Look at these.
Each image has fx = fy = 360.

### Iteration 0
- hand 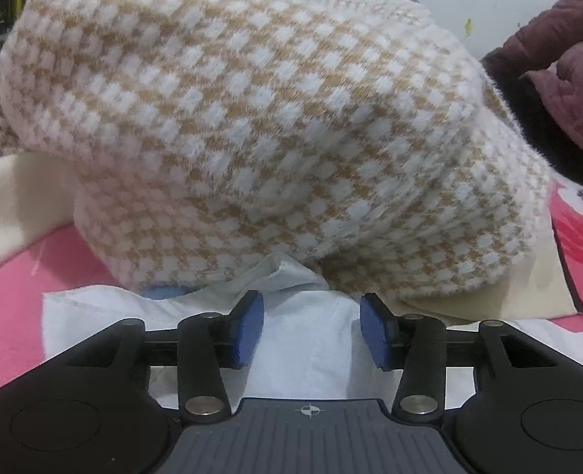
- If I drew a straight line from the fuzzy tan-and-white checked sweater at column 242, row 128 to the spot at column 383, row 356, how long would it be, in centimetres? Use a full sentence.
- The straight-line distance between the fuzzy tan-and-white checked sweater at column 242, row 128 and the spot at column 383, row 356 is 8.8 centimeters.
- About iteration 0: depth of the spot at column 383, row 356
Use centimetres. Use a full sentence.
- The scene depth at the spot at column 383, row 356 is 9.8 centimeters.

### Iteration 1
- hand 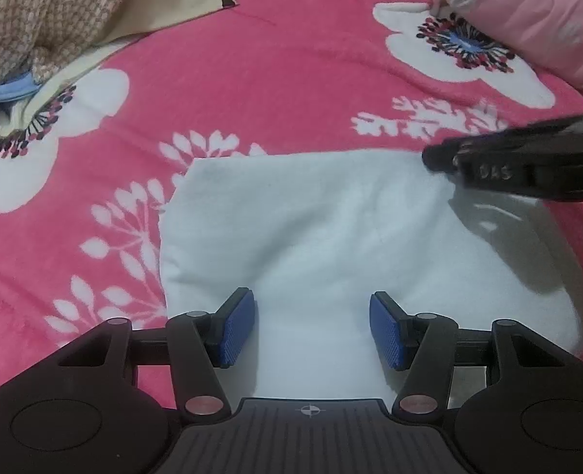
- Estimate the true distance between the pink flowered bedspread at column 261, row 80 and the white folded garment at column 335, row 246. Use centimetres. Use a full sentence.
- The vector from the pink flowered bedspread at column 261, row 80 to the white folded garment at column 335, row 246 has a length of 18.7 centimeters.

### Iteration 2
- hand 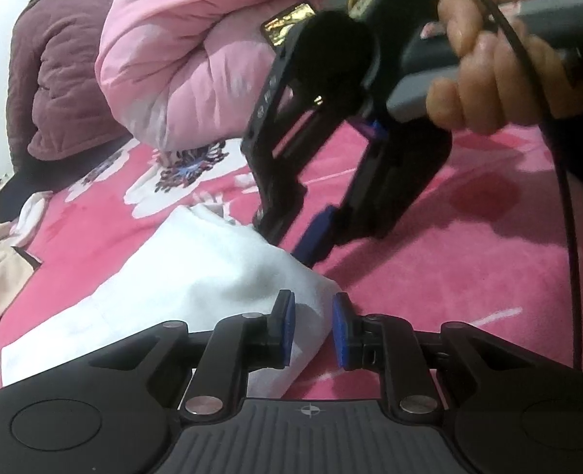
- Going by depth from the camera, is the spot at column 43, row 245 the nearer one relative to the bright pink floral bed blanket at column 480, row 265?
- no
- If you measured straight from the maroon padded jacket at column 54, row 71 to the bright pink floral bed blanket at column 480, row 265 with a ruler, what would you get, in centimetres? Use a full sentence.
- The vector from the maroon padded jacket at column 54, row 71 to the bright pink floral bed blanket at column 480, row 265 has a length of 99.4 centimeters.
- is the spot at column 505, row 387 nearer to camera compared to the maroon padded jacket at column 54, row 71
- yes
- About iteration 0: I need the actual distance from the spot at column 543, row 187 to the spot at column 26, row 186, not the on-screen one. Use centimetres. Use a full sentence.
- The straight-line distance between the spot at column 543, row 187 and the spot at column 26, row 186 is 34.5 centimeters.
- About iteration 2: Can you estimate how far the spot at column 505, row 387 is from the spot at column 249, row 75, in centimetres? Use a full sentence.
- The actual distance between the spot at column 249, row 75 and the spot at column 505, row 387 is close to 44.0 centimeters.
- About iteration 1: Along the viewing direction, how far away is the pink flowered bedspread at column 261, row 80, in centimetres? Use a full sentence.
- The scene depth at the pink flowered bedspread at column 261, row 80 is 28.8 centimeters.
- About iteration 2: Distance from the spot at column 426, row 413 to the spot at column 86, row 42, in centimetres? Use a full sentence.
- The distance separating the spot at column 86, row 42 and the spot at column 426, row 413 is roughly 102.7 centimeters.
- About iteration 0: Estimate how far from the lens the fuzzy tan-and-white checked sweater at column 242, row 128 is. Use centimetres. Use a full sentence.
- The camera sees the fuzzy tan-and-white checked sweater at column 242, row 128 at a depth of 12.2 centimeters.
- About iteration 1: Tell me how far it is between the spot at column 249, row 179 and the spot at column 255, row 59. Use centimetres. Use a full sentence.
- The direct distance between the spot at column 249, row 179 and the spot at column 255, row 59 works out to 19.0 centimeters.
